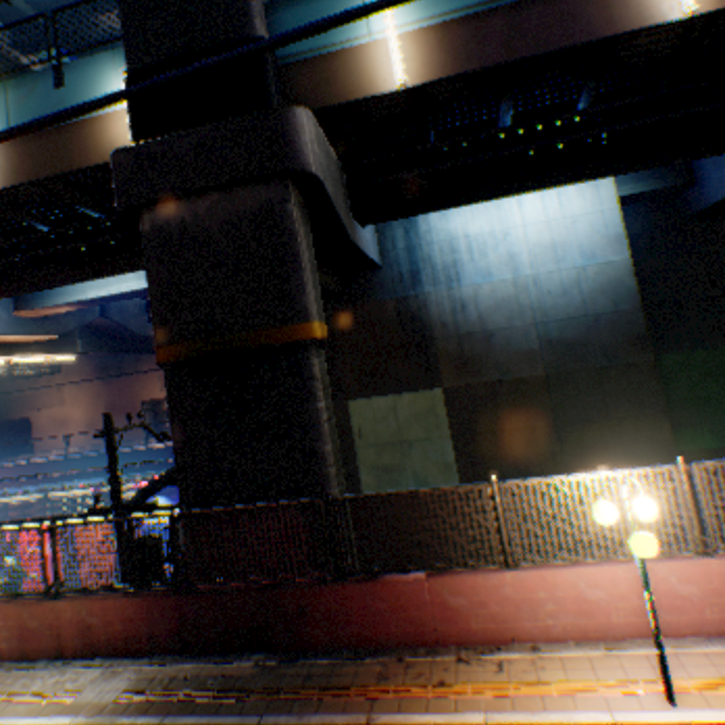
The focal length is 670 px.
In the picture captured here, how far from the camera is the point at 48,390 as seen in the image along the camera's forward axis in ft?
195

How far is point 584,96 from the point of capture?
14.7 metres

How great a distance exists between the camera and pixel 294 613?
1092cm

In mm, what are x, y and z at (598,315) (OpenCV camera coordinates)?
(6819, -1575, 20886)

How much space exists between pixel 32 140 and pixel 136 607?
33.2ft

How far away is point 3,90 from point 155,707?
1298 cm

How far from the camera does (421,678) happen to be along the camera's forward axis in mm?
9786

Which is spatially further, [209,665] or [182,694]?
[209,665]

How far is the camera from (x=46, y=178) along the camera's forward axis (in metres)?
13.8

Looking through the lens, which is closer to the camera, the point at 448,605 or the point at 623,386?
the point at 448,605

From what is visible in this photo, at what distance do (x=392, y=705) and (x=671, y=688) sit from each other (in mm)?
3252

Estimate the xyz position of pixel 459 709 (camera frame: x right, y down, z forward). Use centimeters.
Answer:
(106, 406, 893)

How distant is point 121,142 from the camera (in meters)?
13.5

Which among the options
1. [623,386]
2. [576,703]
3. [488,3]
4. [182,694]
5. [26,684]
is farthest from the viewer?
[623,386]

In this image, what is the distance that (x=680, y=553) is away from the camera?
33.1ft

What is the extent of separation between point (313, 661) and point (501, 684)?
9.05 ft

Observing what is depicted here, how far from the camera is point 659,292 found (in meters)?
22.7

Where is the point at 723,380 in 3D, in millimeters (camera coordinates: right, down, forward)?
(10903, 288, 22614)

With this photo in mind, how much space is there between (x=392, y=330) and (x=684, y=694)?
14.0 meters

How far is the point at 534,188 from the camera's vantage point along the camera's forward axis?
17263 mm

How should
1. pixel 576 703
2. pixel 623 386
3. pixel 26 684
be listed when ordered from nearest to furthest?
pixel 576 703 < pixel 26 684 < pixel 623 386

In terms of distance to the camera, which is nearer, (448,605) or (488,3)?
(448,605)

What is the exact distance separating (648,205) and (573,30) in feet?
38.5
